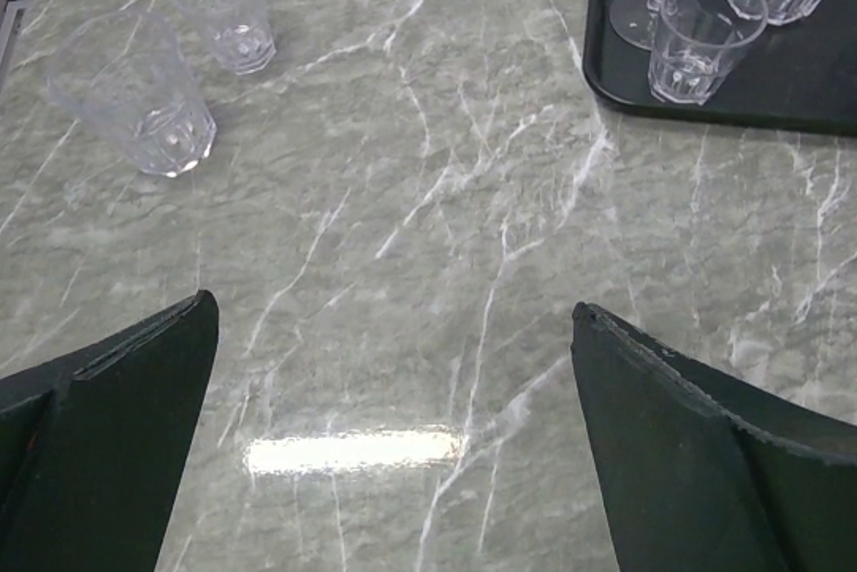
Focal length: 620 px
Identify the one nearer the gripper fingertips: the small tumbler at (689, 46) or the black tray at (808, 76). Of the small tumbler at (689, 46) and the black tray at (808, 76), the one closer to the gripper's fingertips is the small tumbler.
